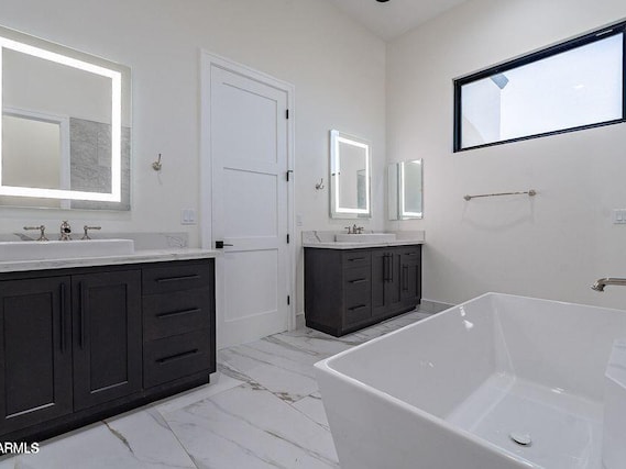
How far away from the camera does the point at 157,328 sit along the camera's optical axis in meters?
1.87

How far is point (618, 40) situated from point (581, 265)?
1891 millimetres

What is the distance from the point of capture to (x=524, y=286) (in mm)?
3145

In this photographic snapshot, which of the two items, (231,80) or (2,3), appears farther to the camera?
(231,80)

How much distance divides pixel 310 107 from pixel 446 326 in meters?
2.59

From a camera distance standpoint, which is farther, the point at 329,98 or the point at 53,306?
the point at 329,98

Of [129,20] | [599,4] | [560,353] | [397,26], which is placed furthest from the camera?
[397,26]

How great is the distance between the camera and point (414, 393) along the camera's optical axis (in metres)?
1.48

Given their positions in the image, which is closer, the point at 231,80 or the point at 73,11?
the point at 73,11

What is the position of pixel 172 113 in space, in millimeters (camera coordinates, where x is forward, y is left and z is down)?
(2445, 1064, -914)

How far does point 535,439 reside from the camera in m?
1.43

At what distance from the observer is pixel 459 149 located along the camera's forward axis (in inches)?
143

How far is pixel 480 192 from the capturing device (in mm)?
3435

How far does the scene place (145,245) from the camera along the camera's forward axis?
230 centimetres

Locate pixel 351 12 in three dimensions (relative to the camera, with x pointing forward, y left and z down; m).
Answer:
(3.73, -0.44, -2.56)

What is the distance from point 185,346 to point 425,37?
13.6 ft

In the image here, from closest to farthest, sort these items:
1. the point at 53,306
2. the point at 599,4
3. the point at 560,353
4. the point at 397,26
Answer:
the point at 53,306 → the point at 560,353 → the point at 599,4 → the point at 397,26

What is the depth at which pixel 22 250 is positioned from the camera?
157 cm

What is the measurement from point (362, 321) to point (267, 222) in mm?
1336

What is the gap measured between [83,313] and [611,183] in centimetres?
381

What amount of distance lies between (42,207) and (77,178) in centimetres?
26

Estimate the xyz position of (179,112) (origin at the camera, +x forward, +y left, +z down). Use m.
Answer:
(2.48, 1.02, -0.94)

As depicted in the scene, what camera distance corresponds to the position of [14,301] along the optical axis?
1458 mm
